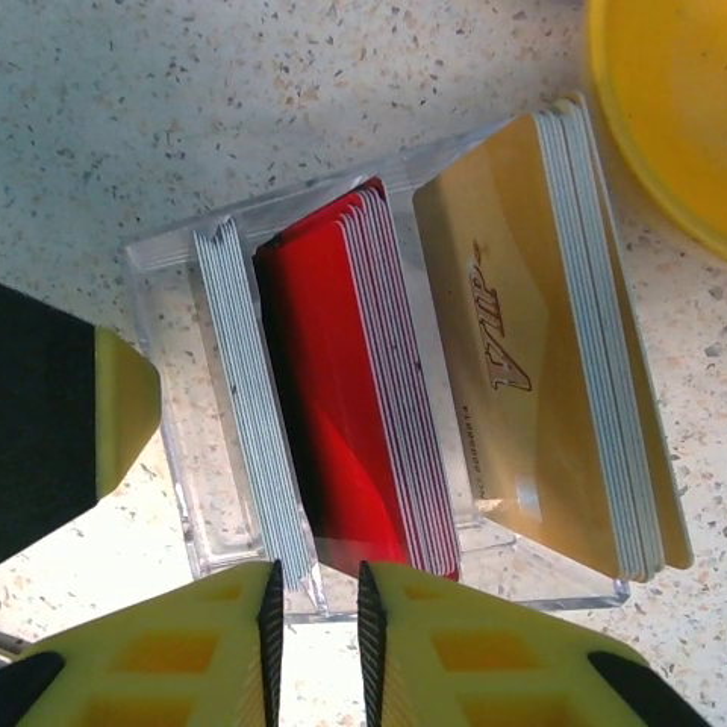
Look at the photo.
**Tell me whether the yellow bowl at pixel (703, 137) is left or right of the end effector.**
My answer: right.

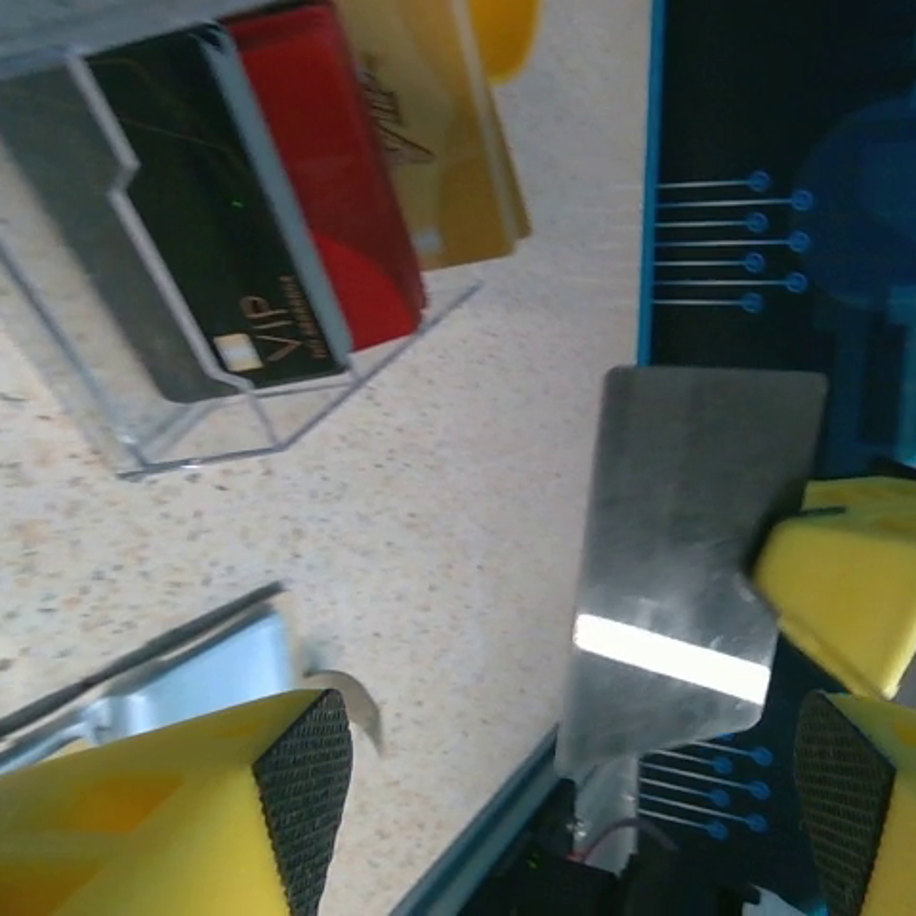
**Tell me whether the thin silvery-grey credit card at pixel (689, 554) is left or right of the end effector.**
My answer: right.

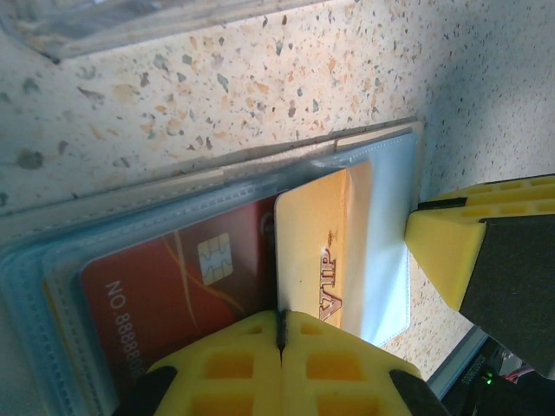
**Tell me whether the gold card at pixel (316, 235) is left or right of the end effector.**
My answer: right.

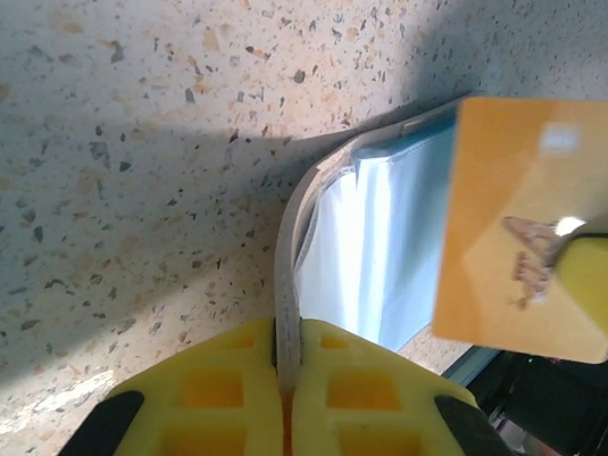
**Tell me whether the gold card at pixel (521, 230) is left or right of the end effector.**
My answer: right.

